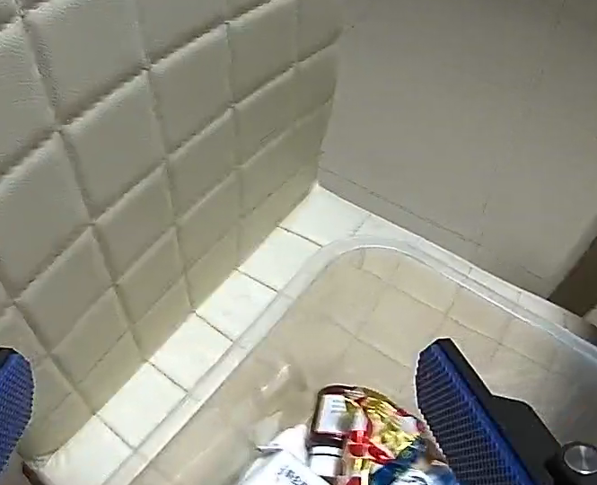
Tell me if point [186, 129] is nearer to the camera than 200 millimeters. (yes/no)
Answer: No
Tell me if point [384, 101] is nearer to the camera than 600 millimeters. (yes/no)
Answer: No
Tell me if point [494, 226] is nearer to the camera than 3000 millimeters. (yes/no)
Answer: Yes
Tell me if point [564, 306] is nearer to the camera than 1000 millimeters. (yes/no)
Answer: Yes
